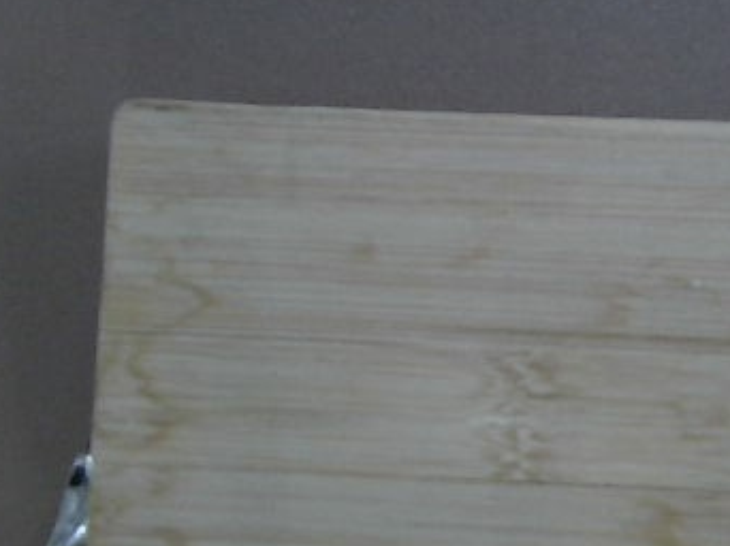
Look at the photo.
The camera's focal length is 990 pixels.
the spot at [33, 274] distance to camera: 7.9 inches
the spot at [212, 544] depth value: 6.6 inches
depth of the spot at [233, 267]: 6.8 inches
